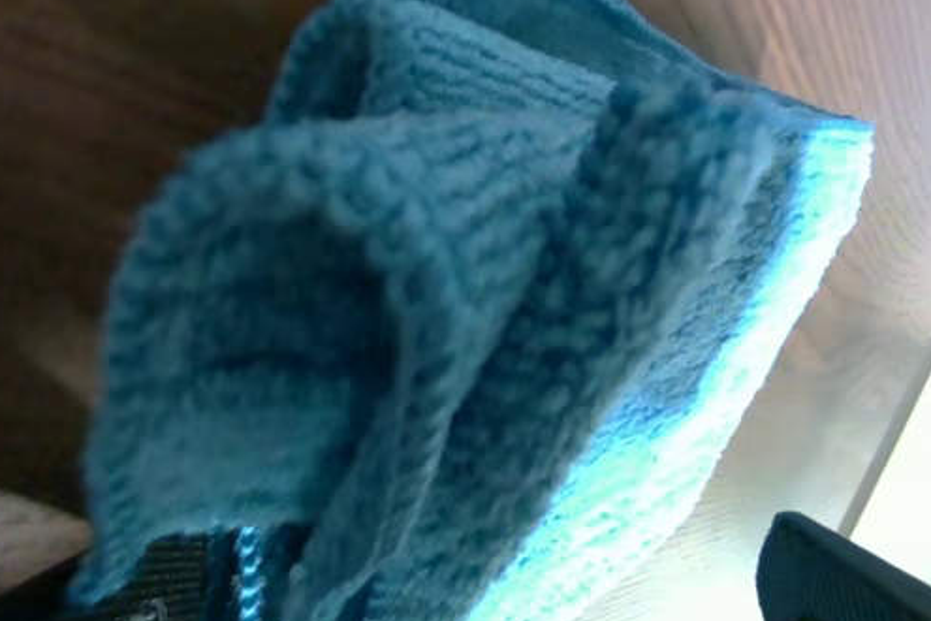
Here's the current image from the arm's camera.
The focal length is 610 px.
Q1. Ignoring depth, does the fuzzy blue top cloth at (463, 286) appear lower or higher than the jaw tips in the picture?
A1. higher

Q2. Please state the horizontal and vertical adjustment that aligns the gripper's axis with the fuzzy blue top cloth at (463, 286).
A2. left: 0 cm and up: 5 cm

